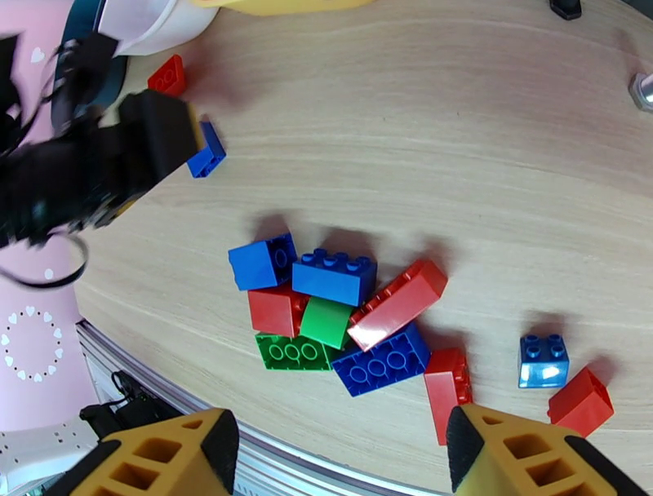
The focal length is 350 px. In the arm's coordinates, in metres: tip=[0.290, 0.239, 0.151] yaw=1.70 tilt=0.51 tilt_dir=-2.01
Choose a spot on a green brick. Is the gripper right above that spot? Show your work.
Green brick: at (325, 321)
Where the gripper would land: (428, 305)
Gap right in the picture ≈ -0.068 m
Gap up in the picture ≈ -0.021 m
Picture right, in the arm's axes = (cos(yaw), sin(yaw)) = (cos(1.70), sin(1.70)) = (-0.129, 0.992)
Picture up, in the arm's axes = (-sin(yaw), cos(yaw)) = (-0.992, -0.129)
Move = gap right · picture right + gap up · picture up = -0.068 · (-0.129, 0.992) + (-0.021) · (-0.992, -0.129) = (0.030, -0.065) m
Goal = tip + move = (0.290, 0.239) + (0.030, -0.065) = (0.320, 0.174) m
Length of the move = √(0.030² + (-0.065)²) = 0.072 m
Lined up (within 0.02 m)? 0.072 ≥ 0.02, so no
